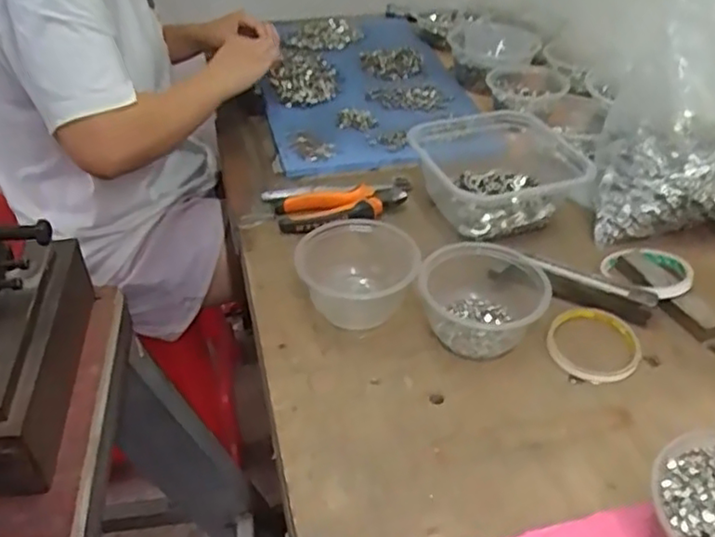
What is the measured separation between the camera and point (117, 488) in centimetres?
123.6

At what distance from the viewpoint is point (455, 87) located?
101.3 cm

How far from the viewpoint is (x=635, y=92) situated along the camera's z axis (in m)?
0.74

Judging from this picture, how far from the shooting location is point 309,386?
55.9cm

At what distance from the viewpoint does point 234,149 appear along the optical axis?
0.93 meters

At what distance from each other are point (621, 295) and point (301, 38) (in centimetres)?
77.4

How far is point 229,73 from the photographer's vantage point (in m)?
0.85

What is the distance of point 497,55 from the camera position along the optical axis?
102.3 cm

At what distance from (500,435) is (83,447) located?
351 millimetres

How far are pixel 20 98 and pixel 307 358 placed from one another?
48.3cm

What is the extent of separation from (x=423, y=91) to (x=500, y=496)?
0.66 m

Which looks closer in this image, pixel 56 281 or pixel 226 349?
pixel 56 281

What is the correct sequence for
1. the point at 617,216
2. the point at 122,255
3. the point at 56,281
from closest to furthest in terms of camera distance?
1. the point at 56,281
2. the point at 617,216
3. the point at 122,255

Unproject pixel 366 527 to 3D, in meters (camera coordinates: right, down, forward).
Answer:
(0.006, 0.187, 0.467)

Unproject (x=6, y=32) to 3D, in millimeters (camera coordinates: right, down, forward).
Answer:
(-384, -257, 708)

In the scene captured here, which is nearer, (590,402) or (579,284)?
(590,402)

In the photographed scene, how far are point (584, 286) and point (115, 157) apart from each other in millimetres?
518

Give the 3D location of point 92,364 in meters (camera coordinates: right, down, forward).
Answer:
(-0.254, 0.092, 0.621)

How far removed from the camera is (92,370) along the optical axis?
2.020 feet

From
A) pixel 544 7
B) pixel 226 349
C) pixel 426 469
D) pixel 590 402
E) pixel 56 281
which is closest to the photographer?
pixel 426 469

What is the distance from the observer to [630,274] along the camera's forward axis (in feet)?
2.22

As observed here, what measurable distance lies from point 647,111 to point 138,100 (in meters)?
0.60

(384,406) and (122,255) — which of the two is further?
(122,255)
